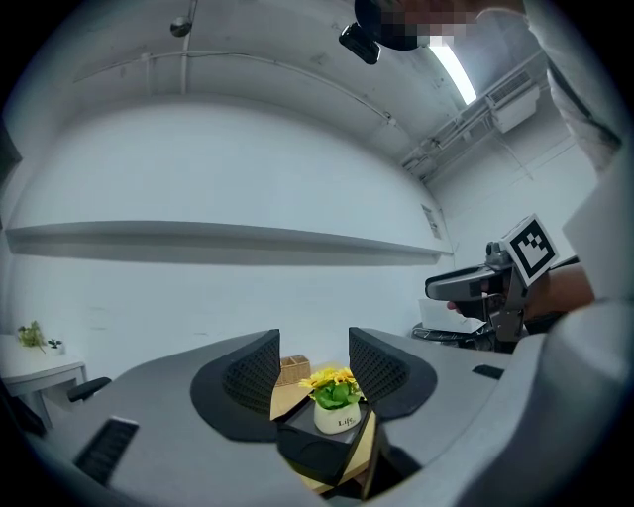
The camera is separated from the spot at pixel x=430, y=182 by 2465 mm.
Measured from the camera, the farther of the spot at pixel x=365, y=240 and the spot at pixel x=444, y=262 is the spot at pixel x=444, y=262.
Of the spot at pixel x=379, y=222 and the spot at pixel x=238, y=342, the more remote from the camera is the spot at pixel x=379, y=222.
Out of the spot at pixel x=263, y=131 and the spot at pixel x=181, y=215, the one further from the camera is the spot at pixel x=263, y=131.
Going straight from the spot at pixel x=430, y=182 to the spot at pixel x=444, y=262 covers 1746 mm.
The spot at pixel x=365, y=240 lies at a distance from the spot at pixel x=238, y=342 of about 1059 mm.
